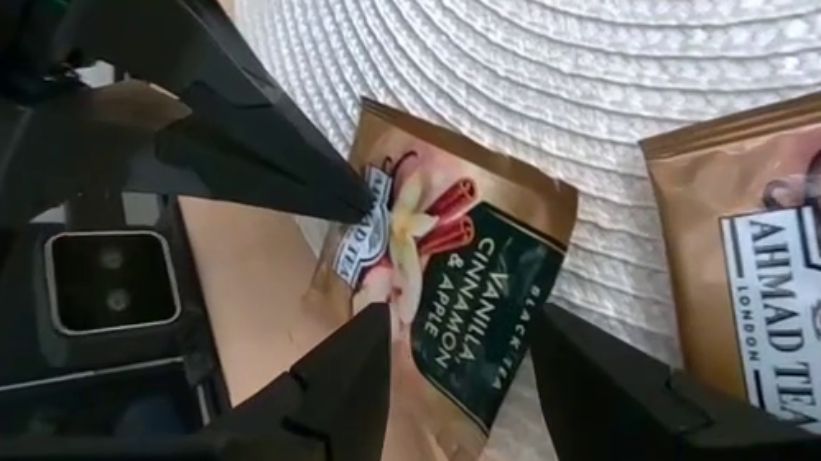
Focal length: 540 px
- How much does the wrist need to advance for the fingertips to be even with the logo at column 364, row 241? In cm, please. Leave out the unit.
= 3.2
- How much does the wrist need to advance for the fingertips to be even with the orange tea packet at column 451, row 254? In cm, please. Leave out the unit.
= 1.0
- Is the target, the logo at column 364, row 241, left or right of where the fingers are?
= left
